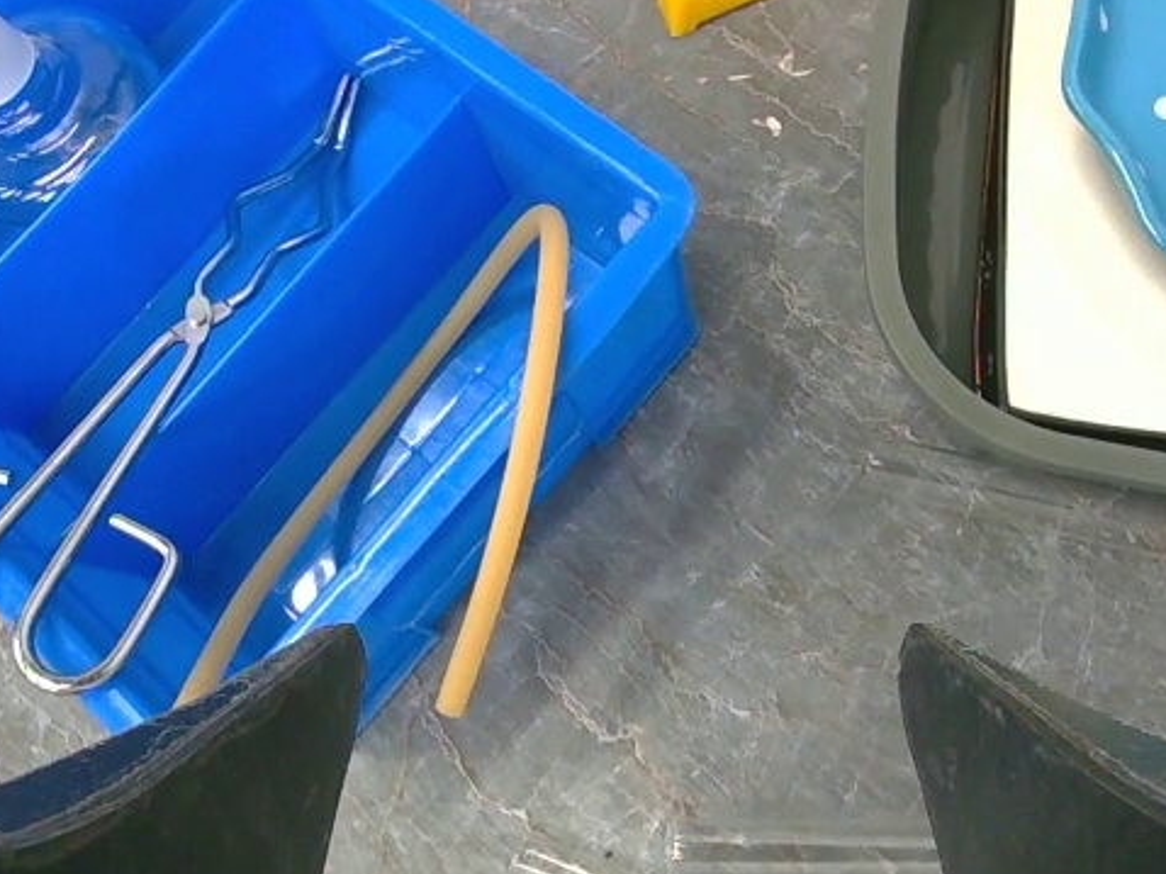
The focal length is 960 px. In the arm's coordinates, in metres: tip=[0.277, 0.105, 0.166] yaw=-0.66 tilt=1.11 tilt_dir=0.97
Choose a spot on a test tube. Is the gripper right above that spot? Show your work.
Test tube: pixel (799, 858)
Spot straight below the gripper: (686, 707)
Gap right in the picture ≈ 0.034 m
Gap up in the picture ≈ -0.045 m
Picture right, in the arm's axes = (cos(yaw), sin(yaw)) = (cos(-0.66), sin(-0.66)) = (0.790, -0.613)
Picture up, in the arm's axes = (-sin(yaw), cos(yaw)) = (0.613, 0.790)
Move = gap right * picture right + gap up * picture up = 0.034 * (0.790, -0.613) + (-0.045) * (0.613, 0.790) = (-0.001, -0.056) m
Target = tip + move = (0.277, 0.105) + (-0.001, -0.056) = (0.276, 0.049) m
Length of the move = sqrt((-0.001)^2 + (-0.056)^2) = 0.056 m
Lined up (within 0.02 m)? 0.056 >= 0.02, so no
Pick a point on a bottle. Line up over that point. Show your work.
Bottle: pixel (42, 91)
Spot straight below the gripper: (686, 707)
Gap right in the picture ≈ -0.194 m
Gap up in the picture ≈ 0.188 m
Picture right, in the arm's axes = (cos(yaw), sin(yaw)) = (cos(-0.66), sin(-0.66)) = (0.790, -0.613)
Picture up, in the arm's axes = (-sin(yaw), cos(yaw)) = (0.613, 0.790)
Move = gap right * picture right + gap up * picture up = -0.194 * (0.790, -0.613) + 0.188 * (0.613, 0.790) = (-0.038, 0.267) m
Target = tip + move = (0.277, 0.105) + (-0.038, 0.267) = (0.239, 0.372) m
Length of the move = sqrt((-0.038)^2 + 0.267^2) = 0.270 m
Already lined up (within 0.02 m)? 0.270 >= 0.02, so no
